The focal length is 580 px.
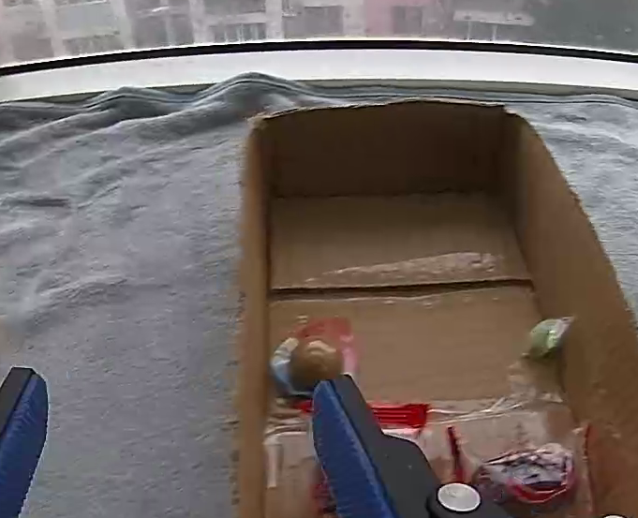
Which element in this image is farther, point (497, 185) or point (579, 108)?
point (579, 108)

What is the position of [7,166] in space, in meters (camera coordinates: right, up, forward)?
(-0.235, 0.071, 0.389)

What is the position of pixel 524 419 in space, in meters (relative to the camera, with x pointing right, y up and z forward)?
(0.101, -0.075, 0.258)

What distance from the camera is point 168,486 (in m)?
0.238

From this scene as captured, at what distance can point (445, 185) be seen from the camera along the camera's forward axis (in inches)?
14.25

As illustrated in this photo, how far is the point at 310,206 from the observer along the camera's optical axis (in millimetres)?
354

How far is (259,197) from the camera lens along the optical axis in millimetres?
315

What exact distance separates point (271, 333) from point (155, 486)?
96 mm

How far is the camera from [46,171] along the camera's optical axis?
38.4 centimetres

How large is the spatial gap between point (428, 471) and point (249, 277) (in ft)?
0.583

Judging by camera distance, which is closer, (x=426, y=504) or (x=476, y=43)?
(x=426, y=504)

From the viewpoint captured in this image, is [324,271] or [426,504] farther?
[324,271]

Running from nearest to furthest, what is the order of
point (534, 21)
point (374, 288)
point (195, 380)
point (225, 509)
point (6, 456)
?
point (6, 456) → point (225, 509) → point (195, 380) → point (374, 288) → point (534, 21)

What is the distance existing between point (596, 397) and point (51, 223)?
335 millimetres

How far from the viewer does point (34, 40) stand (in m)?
0.435

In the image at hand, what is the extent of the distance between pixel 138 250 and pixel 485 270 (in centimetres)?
20.4

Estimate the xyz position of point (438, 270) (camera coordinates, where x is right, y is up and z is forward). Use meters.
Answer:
(0.068, -0.006, 0.321)

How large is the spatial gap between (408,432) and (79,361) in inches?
6.71

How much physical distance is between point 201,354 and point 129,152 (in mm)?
186

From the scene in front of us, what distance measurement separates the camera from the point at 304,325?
0.966ft

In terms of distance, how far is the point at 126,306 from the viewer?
305mm

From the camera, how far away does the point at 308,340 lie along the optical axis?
274 millimetres

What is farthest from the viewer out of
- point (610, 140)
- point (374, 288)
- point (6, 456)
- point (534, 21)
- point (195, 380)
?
point (534, 21)
